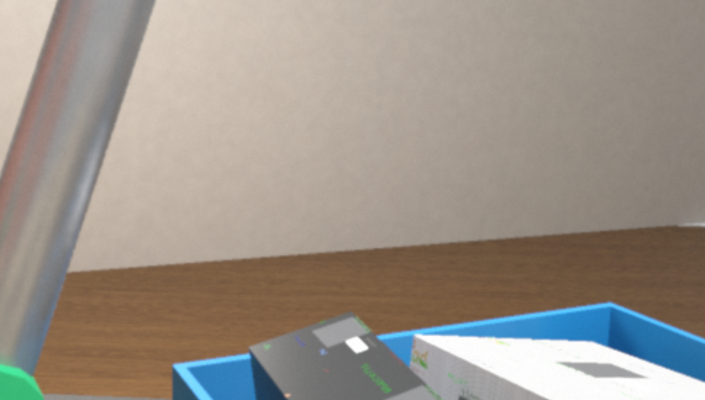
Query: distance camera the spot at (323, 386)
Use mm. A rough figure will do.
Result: 456
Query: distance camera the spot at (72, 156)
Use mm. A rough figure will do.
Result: 332
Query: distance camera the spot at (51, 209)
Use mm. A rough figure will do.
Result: 332
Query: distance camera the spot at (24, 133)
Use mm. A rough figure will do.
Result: 331
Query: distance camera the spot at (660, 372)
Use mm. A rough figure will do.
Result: 615
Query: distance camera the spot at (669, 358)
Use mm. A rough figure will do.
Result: 695
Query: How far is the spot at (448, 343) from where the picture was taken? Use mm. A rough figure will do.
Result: 596
